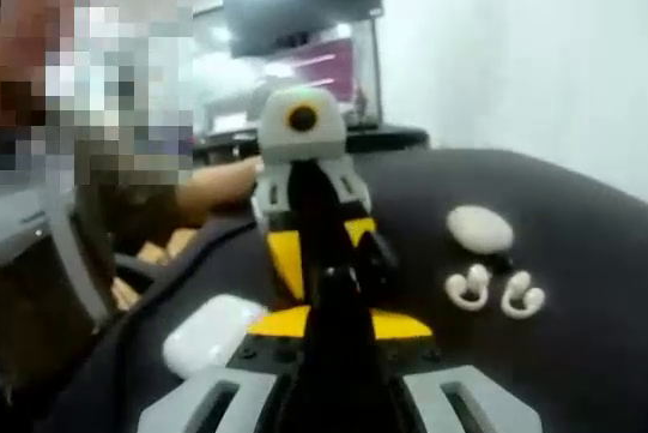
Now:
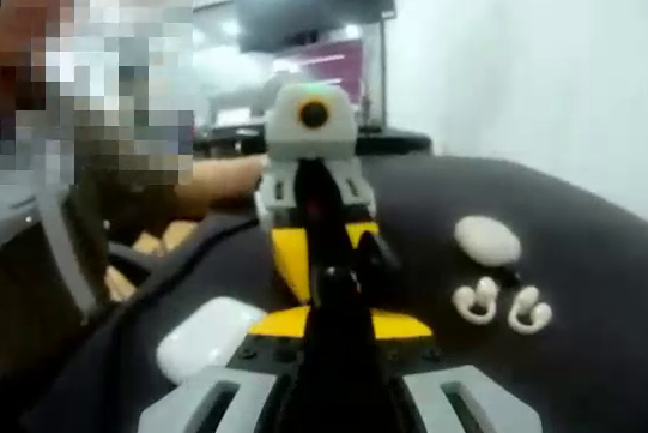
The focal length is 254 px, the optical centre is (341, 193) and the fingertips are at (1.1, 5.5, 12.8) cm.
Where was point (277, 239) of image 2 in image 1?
[273, 242]
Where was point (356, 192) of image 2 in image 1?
[351, 190]
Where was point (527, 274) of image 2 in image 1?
[520, 260]
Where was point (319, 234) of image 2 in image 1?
[316, 234]
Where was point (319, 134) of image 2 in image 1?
[308, 137]
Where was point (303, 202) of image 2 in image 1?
[297, 204]
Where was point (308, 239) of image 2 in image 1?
[301, 242]
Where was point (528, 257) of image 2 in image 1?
[521, 243]
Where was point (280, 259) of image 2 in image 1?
[277, 261]
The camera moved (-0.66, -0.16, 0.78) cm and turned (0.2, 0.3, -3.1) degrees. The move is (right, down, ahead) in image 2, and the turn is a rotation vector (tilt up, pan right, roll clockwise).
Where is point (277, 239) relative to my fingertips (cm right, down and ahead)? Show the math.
Match in image 1: (273, 242)
Lens distortion: small
Corrected for the turn = (273, 242) rotated by (-0.2, -0.3, 3.1) degrees = (269, 239)
Disparity in x = 269 − 277 = -8 px, too small to triangulate
Depth ≈ 15.0 cm
Right of the camera = (x − centre x) × depth ÷ focal length = (277 − 341) × 15.0 ÷ 254 = -3.8 cm
Down from the camera = (y − centre y) × depth ÷ focal length = (239 − 193) × 15.0 ÷ 254 = 2.7 cm
From the fingertips = (right, down, depth) − fingertips = (-3.8, 2.7, 15.0) − (1.1, 5.5, 12.8) = (-4.9, -2.8, 2.2) cm
Between the fingers? no
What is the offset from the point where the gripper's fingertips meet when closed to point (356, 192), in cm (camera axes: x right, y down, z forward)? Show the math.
Match in image 1: (351, 190)
Lens distortion: small
Corrected for the turn = (351, 190) rotated by (-0.2, -0.3, 3.1) degrees = (350, 191)
Disparity in x = 350 − 356 = -6 px, too small to triangulate
Depth ≈ 19.5 cm
Right of the camera = (x − centre x) × depth ÷ focal length = (356 − 341) × 19.5 ÷ 254 = 1.2 cm
Down from the camera = (y − centre y) × depth ÷ focal length = (192 − 193) × 19.5 ÷ 254 = -0.1 cm
From the fingertips = (right, down, depth) − fingertips = (1.2, -0.1, 19.5) − (1.1, 5.5, 12.8) = (0.1, -5.6, 6.7) cm
Between the fingers? no
